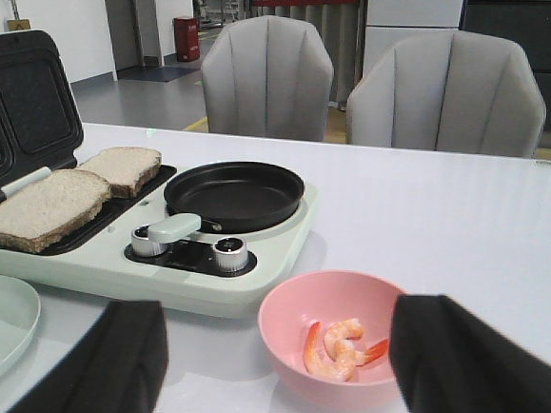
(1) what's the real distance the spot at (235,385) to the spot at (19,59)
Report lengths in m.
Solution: 0.477 metres
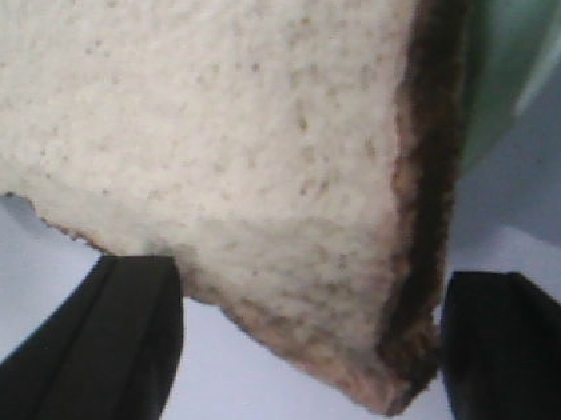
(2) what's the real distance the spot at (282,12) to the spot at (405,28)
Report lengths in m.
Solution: 0.021 metres
